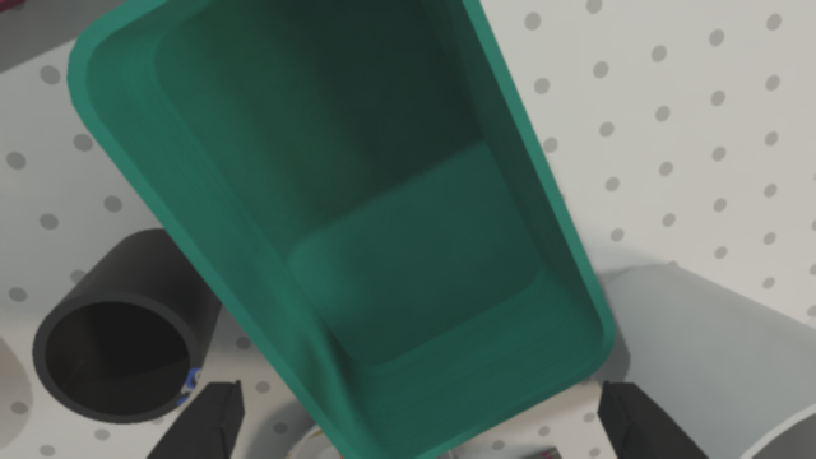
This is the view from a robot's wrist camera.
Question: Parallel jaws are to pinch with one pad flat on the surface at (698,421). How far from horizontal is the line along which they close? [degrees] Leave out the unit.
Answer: 7

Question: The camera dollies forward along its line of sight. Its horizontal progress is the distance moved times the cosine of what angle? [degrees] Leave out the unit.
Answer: 67

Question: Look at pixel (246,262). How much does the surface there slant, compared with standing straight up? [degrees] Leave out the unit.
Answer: 0

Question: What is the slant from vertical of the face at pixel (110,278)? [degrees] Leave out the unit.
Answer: 1

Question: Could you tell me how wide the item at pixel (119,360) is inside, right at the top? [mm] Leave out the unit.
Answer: 40

